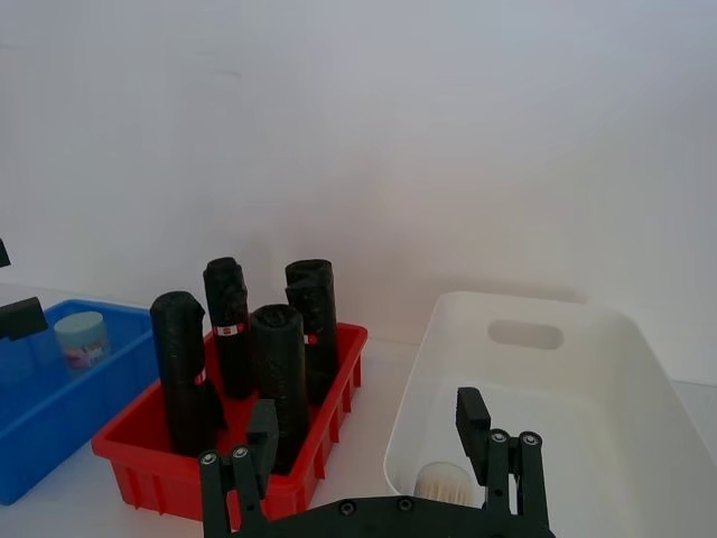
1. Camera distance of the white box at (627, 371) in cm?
41.5
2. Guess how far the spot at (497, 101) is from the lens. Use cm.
47.2
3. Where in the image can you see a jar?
(82, 337)
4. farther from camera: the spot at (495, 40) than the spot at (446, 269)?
nope
